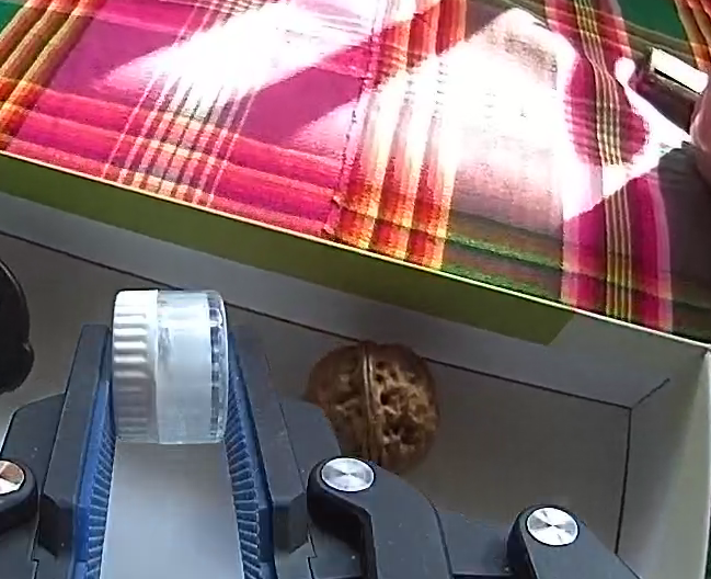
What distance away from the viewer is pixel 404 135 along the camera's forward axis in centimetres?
20.4

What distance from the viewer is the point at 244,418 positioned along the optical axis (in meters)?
0.098

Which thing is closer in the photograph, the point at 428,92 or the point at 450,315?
the point at 450,315

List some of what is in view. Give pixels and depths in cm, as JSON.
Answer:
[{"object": "white ribbed lid", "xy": [170, 364], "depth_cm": 10.3}, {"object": "walnut", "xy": [373, 402], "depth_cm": 13.5}]

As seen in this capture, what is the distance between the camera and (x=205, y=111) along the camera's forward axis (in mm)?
195

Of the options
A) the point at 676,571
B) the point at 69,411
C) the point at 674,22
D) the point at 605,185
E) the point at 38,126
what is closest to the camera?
the point at 69,411

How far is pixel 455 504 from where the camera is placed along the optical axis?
150mm

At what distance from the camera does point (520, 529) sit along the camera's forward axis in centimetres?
8.1

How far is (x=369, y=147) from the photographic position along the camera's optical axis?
0.655ft

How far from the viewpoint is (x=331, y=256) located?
0.140m

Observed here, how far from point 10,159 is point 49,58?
0.081 m

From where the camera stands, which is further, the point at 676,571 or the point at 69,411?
the point at 676,571

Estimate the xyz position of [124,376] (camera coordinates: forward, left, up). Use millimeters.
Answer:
(101, 36, -14)

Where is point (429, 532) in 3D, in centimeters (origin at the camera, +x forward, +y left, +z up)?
(7.9, -1.0, -2.9)

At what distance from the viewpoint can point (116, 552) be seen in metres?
0.131

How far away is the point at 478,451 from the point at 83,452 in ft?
0.328

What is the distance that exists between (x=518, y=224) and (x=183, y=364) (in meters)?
0.123

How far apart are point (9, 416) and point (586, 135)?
0.196m
